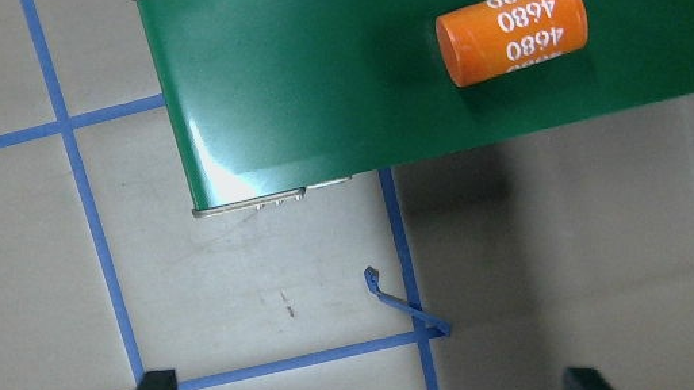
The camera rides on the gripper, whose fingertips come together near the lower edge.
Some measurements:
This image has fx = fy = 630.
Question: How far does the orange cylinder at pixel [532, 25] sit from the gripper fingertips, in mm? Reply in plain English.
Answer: The gap from the gripper tips to the orange cylinder at pixel [532, 25] is around 269 mm.

